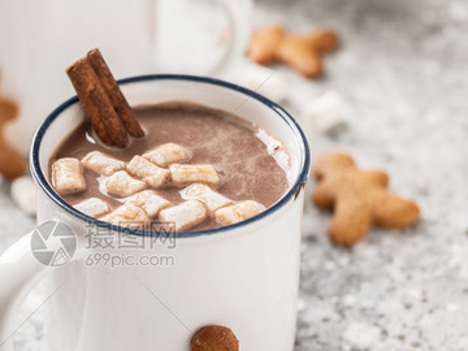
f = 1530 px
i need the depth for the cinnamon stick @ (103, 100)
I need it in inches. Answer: 18.8 inches
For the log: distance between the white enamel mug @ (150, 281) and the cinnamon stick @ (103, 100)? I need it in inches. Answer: 2.8 inches
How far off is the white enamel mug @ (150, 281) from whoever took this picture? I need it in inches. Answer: 17.1 inches
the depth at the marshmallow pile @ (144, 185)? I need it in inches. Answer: 18.2 inches
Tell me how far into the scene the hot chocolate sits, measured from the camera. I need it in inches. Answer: 18.3 inches
